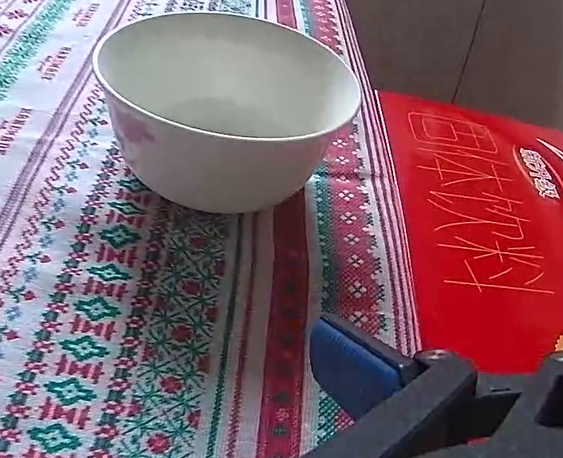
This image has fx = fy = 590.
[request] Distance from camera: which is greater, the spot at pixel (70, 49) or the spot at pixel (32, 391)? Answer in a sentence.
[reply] That would be the spot at pixel (70, 49).
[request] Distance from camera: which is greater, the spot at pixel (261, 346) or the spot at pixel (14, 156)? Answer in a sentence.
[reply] That would be the spot at pixel (14, 156).
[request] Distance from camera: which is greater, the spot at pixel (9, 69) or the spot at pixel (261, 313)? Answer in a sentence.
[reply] That would be the spot at pixel (9, 69).
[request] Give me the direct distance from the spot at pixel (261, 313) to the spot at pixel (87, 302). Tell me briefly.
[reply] Looks like 6.4cm.
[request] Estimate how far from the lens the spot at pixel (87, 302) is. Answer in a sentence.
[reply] I'd estimate 20.5cm.
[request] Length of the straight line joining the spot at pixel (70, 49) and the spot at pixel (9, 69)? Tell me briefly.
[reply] Approximately 4.3cm.
